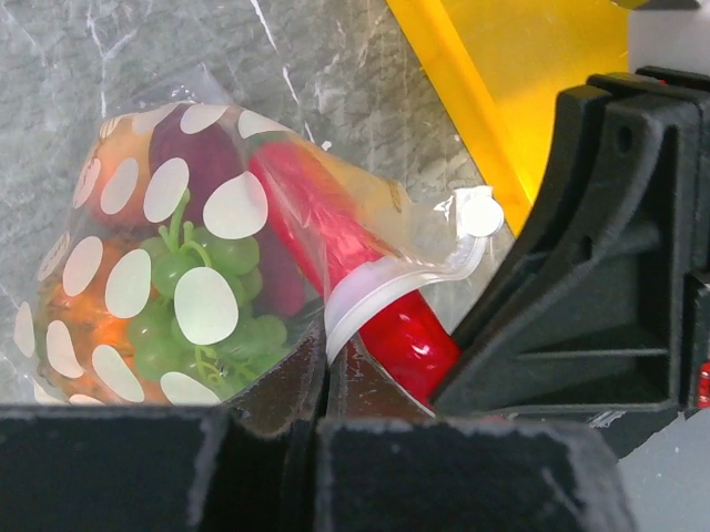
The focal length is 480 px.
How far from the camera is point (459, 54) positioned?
321 millimetres

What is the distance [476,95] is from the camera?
326 millimetres

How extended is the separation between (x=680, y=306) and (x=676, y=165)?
0.148ft

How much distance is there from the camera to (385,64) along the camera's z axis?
37.1cm

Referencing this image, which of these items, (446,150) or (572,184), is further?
(446,150)

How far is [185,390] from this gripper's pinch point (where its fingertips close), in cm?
6.9

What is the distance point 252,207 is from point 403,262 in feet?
0.208

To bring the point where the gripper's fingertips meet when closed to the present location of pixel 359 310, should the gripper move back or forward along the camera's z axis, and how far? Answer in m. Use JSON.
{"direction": "back", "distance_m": 0.023}

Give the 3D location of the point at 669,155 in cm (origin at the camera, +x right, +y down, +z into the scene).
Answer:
(8.0, -2.8, 12.1)

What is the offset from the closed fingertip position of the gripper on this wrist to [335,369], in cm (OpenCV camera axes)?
(0.2, 0.3, -5.0)

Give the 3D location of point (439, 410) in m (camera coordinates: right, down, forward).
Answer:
(0.031, 0.053, 0.174)

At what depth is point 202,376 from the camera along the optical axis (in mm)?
173

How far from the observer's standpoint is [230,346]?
0.169 metres

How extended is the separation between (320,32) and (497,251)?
0.224 meters

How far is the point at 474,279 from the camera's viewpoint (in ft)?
1.313

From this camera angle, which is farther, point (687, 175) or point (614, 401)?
point (614, 401)

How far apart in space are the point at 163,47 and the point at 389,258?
0.269 meters

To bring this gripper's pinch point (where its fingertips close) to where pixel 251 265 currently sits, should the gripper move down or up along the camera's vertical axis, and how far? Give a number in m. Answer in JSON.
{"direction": "up", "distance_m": 0.019}

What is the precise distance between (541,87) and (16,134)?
1.308 ft

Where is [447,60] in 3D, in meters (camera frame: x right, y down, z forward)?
(0.063, -0.140, 0.326)

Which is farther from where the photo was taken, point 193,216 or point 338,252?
point 193,216

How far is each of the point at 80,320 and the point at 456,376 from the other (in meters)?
0.156

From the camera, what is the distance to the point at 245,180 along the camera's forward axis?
180 mm

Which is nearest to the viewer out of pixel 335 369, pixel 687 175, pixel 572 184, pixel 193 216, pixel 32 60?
pixel 335 369

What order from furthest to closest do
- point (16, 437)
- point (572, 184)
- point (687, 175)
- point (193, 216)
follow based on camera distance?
point (193, 216) → point (572, 184) → point (687, 175) → point (16, 437)

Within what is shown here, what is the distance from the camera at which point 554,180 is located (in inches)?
6.32

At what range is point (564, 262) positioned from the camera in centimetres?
14.7
